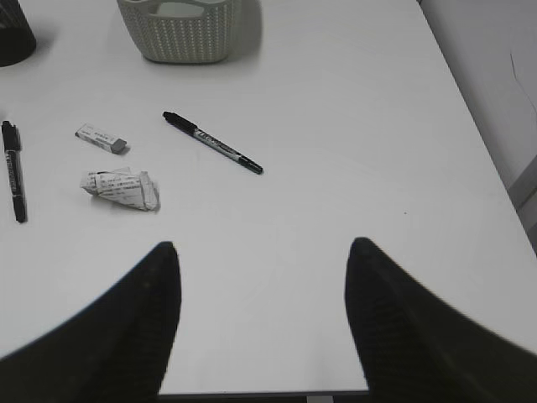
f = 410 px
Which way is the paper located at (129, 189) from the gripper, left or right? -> Left, as far as I can tell.
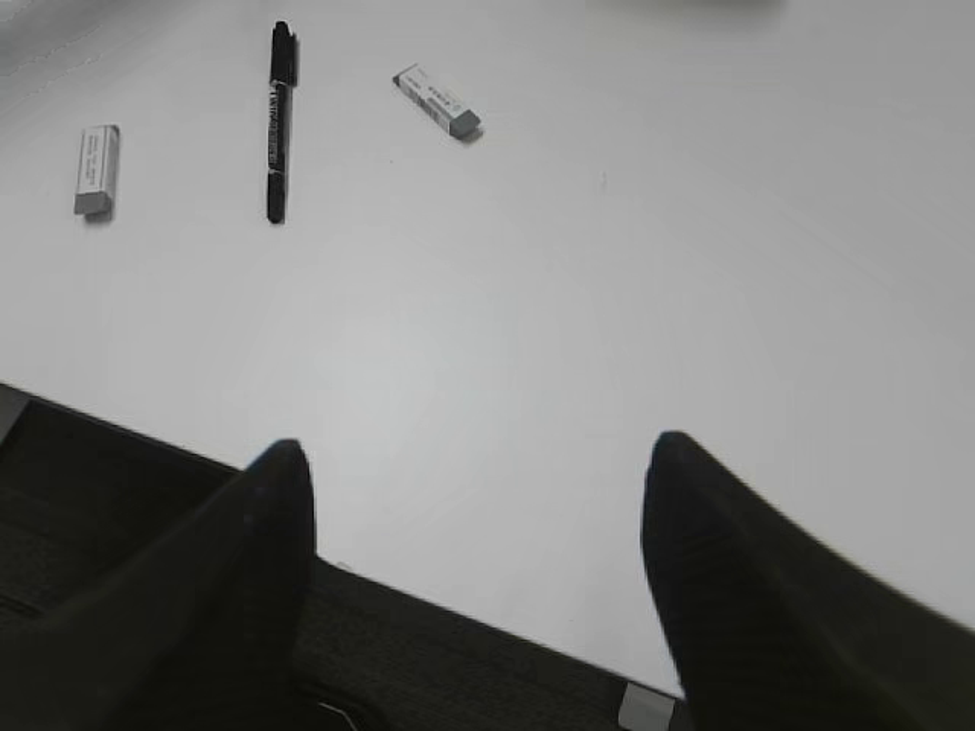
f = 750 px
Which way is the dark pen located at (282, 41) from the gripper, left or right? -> Left, as far as I can tell.
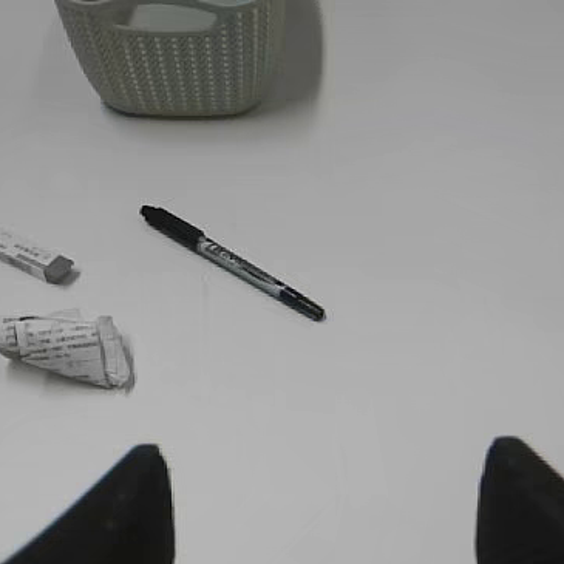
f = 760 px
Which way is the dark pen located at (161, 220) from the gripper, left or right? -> Left, as far as I can tell.
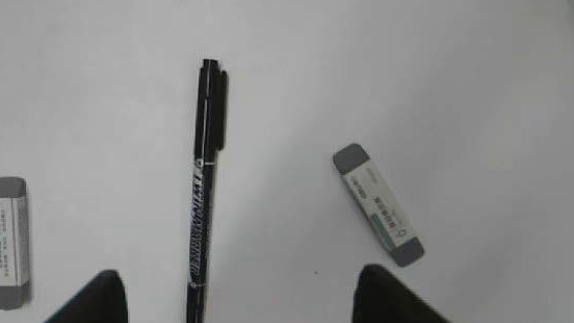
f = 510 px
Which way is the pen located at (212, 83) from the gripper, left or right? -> Left, as far as I can tell.
